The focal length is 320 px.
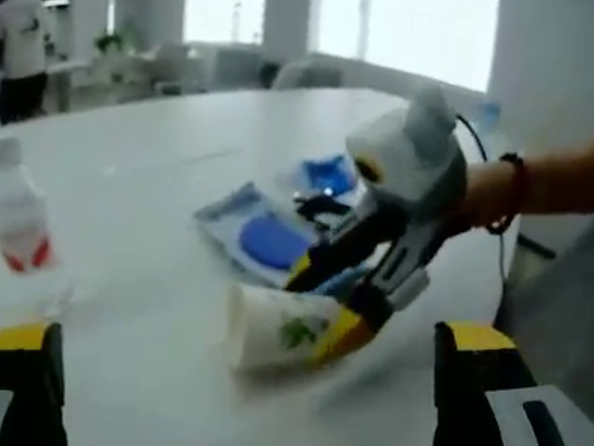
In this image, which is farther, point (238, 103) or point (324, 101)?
point (324, 101)

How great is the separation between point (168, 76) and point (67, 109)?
1.01 metres

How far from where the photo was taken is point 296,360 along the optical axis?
0.765ft

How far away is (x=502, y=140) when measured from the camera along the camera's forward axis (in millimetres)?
1334

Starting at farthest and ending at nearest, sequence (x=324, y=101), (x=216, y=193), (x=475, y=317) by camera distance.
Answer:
(x=324, y=101) > (x=216, y=193) > (x=475, y=317)

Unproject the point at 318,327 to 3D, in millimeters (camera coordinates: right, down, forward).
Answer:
(18, 79, 234)

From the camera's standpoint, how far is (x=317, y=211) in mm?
475

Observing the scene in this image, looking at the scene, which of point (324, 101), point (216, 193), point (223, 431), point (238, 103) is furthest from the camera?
point (324, 101)

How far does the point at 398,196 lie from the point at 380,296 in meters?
0.07

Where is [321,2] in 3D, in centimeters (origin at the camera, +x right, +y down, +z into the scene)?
(30.7, -200.3, 244.4)

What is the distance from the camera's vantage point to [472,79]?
1.91m

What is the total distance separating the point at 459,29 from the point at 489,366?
2540 millimetres

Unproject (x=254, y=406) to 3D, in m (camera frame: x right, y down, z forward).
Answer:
(-0.027, 0.140, 0.214)

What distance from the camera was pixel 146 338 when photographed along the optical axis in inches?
9.65

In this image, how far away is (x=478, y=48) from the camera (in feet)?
5.88

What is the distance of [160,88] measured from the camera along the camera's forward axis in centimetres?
234.9

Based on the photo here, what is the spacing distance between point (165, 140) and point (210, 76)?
2.13m

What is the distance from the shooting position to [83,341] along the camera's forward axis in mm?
221

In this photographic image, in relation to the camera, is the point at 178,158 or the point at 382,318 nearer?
the point at 382,318

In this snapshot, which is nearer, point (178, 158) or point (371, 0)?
point (178, 158)

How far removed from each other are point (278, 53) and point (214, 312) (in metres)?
3.23

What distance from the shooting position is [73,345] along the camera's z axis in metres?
0.21

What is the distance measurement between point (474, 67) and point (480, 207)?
2286 mm
